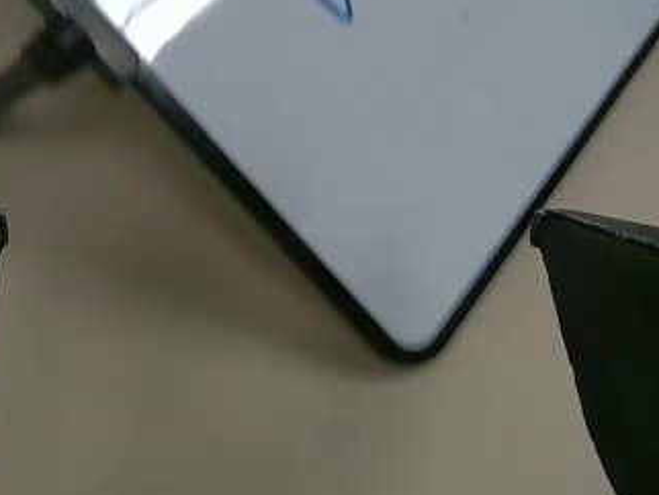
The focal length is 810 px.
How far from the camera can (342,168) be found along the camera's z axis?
7.89 inches

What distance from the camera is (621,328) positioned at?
0.295 feet

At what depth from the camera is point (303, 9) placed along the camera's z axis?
0.20m

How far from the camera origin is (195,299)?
0.708 ft

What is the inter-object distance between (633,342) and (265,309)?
5.55 inches

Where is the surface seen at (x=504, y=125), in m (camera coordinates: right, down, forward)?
(0.049, -0.035, 0.236)

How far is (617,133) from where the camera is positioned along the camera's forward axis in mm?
281

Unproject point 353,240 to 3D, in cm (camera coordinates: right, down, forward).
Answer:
(0.5, -0.2, 19.9)

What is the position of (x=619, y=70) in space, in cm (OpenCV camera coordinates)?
(9.1, -5.7, 26.8)

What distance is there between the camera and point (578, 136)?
252mm

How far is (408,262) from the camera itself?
208mm

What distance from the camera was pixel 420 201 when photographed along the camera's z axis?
215mm

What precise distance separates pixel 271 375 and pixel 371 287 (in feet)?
0.12

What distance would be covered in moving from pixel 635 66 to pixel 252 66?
0.454ft

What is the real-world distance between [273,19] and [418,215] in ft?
0.21

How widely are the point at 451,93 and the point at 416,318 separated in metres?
0.06

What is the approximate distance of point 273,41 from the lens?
0.19 m
